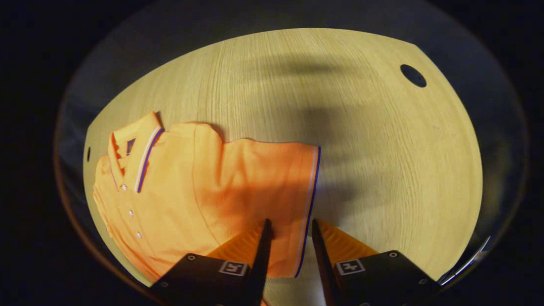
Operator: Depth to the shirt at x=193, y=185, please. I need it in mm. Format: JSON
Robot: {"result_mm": 142}
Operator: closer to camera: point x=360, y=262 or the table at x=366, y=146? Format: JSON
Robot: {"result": "point x=360, y=262"}
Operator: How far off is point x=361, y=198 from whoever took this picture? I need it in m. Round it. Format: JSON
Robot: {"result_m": 0.13}
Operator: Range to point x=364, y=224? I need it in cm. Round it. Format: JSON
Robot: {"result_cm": 12}
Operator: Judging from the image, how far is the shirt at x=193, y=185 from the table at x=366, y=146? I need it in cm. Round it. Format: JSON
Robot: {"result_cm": 18}
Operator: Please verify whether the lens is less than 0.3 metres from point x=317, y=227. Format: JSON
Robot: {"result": true}
